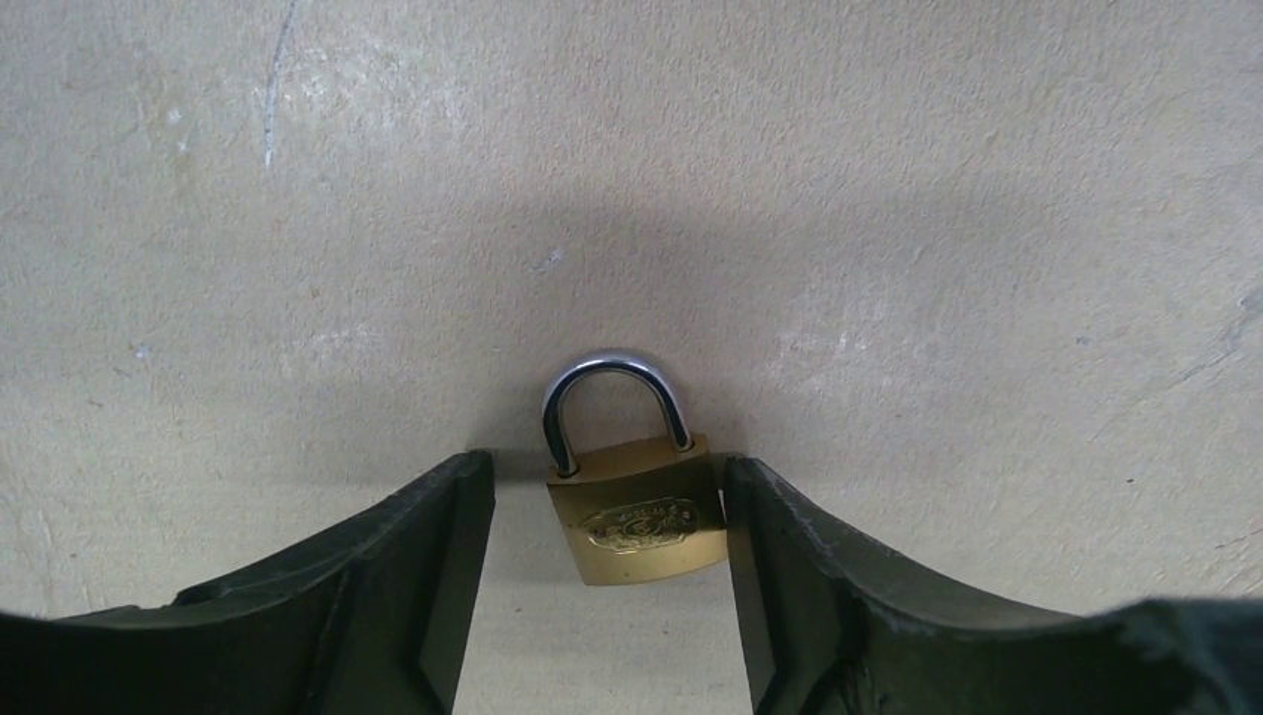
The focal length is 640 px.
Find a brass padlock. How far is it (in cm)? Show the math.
Position in the image: (633, 492)
Opposite edges: (548, 489), (707, 443)
Span in the image = √((707 − 548)² + (489 − 443)²) = 166 px
Physical span ≈ 3.7 cm
Distance from the camera = focal length × physical span / span in the image = 640 × 3.7 / 166 = 14.3 cm
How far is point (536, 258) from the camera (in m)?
0.129
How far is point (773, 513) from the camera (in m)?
0.104
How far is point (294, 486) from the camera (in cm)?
15.1
